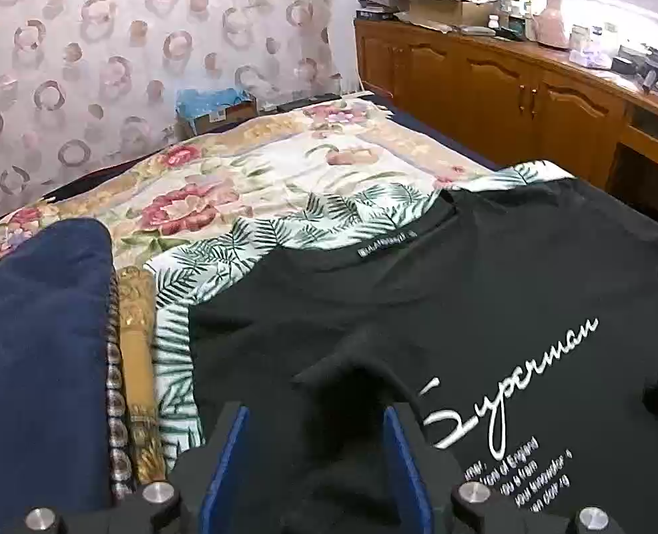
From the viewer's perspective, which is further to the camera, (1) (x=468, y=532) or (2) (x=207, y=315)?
(2) (x=207, y=315)

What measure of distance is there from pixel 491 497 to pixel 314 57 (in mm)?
2211

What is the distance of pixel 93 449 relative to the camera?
0.147 meters

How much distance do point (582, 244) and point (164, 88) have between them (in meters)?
1.873

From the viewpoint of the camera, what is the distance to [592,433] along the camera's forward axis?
211 mm

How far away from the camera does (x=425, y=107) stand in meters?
1.865

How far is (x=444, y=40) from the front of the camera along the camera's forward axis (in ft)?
5.070

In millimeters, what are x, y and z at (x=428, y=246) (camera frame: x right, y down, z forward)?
(89, -19, 360)

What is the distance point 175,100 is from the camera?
1.751 meters

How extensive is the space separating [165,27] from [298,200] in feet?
4.299

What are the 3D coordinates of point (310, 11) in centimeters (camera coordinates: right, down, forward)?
(-8.5, -131.4, 180.1)

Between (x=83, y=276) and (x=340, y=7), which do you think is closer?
(x=83, y=276)

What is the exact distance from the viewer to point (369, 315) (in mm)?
301

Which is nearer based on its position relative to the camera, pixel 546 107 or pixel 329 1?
pixel 546 107

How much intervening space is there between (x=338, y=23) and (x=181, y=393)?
7.261 feet

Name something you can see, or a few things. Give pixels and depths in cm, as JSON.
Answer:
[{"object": "bed", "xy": [256, 193], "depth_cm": 101.0}]

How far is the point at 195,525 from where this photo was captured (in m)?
0.062

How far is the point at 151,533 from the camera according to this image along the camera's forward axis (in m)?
0.056
